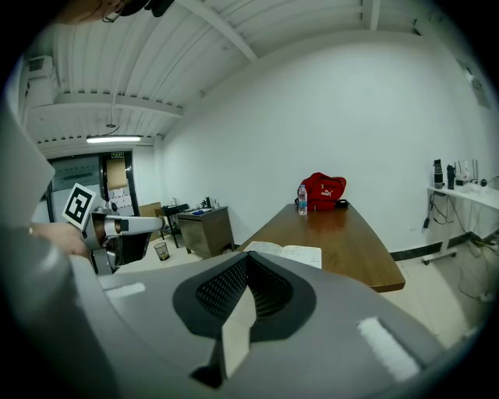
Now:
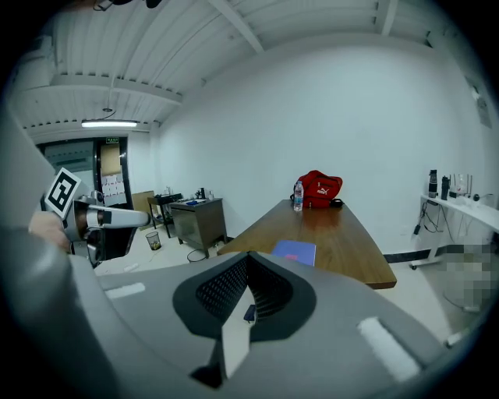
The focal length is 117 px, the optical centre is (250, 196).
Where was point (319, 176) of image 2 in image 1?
[322, 178]
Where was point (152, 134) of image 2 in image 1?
[156, 147]
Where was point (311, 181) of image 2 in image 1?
[314, 183]
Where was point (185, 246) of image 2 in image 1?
[194, 256]
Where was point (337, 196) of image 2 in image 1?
[341, 197]
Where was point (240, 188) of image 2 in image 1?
[245, 196]
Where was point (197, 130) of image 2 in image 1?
[199, 141]
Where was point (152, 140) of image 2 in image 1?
[156, 153]
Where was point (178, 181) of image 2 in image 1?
[183, 191]
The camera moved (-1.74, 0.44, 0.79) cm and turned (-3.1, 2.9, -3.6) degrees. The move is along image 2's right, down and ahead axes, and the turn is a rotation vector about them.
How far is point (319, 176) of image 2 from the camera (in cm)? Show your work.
Same point in image 1: (322, 178)
Lens distortion: too large to triangulate
Depth by eye ≈ 89.9 cm
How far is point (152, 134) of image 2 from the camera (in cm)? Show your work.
Same point in image 1: (156, 147)
Lens distortion: too large to triangulate
Depth by eye ≈ 234.2 cm
